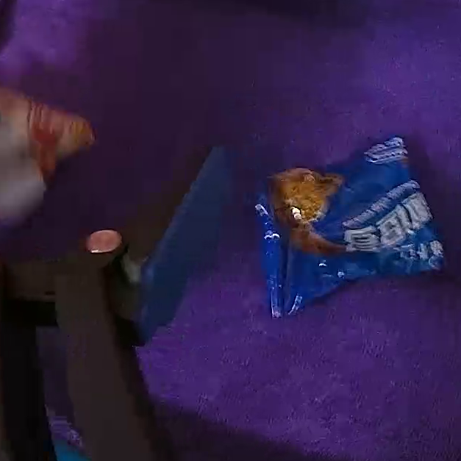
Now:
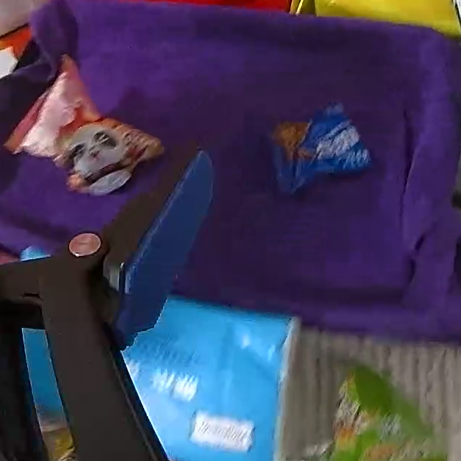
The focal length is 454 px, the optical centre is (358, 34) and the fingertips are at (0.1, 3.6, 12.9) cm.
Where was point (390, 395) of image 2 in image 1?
out of view
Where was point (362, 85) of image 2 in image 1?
[445, 102]
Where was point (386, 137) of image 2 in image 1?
out of view
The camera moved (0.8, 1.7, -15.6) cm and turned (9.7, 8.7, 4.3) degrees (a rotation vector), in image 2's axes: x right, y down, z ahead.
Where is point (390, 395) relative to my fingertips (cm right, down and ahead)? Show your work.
Same point in image 1: out of view, so can't triangulate
Depth ~ 17.1 cm
Right of the camera ~ 1.6 cm
Down from the camera ~ 17.8 cm
Offset = (right, down, depth) - fingertips = (1.6, 17.8, 17.1) - (0.1, 3.6, 12.9) = (1.5, 14.2, 4.2) cm
Between the fingers? no
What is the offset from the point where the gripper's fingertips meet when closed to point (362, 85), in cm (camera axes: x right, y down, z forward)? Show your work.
Same point in image 1: (445, 102)
Lens distortion: small
Corrected for the turn = (445, 102) rotated by (-9.7, -8.7, -4.3) degrees = (385, 177)
Parallax in y = 177 - 85 = 92 px
Pixels from centre = 177 - 34 = 143 px
Depth = (focal length * move down - pixels from centre * move ahead) / parallax = (454 * 1.7 - 143 * (-15.6)) / 92 = (771.8 - (-2230.8)) / 92 = 3002.6 / 92 = 32.6 cm
Right of the camera = (x - centre x) * depth / focal length = (362 - 358) * 32.6 / 454 = 0.3 cm
Down from the camera = (y - centre y) * depth / focal length = (85 - 34) * 32.6 / 454 = 3.7 cm
Offset = (right, down, depth) - fingertips = (0.3, 3.7, 32.6) - (0.1, 3.6, 12.9) = (0.2, 0.1, 19.7) cm
Between the fingers? no
